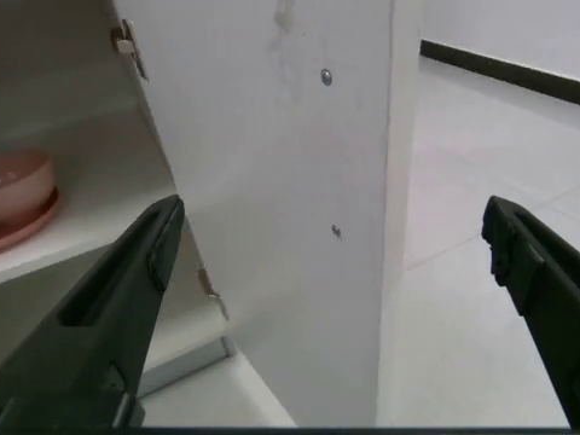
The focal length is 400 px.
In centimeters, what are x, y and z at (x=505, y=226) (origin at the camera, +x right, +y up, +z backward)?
(6.1, -0.3, -10.8)

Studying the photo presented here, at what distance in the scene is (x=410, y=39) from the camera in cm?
14.8

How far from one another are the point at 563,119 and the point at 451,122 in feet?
1.305

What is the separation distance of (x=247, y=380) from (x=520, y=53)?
1661 mm

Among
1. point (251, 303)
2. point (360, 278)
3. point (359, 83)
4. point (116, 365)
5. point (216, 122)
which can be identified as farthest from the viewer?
point (251, 303)

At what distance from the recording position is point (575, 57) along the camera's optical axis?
139.3cm

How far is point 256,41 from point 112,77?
2.571 feet

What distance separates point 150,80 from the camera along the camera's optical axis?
420 millimetres

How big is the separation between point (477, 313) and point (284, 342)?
558mm

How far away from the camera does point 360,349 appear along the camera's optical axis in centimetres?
28.8

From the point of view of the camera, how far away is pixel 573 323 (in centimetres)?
7.9

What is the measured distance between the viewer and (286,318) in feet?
1.332

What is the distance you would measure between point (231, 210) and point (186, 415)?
20.47 inches

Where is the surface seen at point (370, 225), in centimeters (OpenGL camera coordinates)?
(4.4, -0.4, -21.1)

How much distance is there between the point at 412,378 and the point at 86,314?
763 mm

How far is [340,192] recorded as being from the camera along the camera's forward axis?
0.723 feet

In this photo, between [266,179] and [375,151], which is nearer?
[375,151]

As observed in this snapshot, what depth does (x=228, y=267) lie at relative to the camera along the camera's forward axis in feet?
1.668

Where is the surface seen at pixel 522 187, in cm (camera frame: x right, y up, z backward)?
(68.1, 8.6, -111.1)

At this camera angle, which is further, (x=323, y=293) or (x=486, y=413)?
(x=486, y=413)

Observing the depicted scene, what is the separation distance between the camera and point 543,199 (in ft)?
3.491

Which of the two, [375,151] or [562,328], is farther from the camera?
[375,151]

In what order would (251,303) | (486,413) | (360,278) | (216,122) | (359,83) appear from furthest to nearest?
(486,413), (251,303), (216,122), (360,278), (359,83)
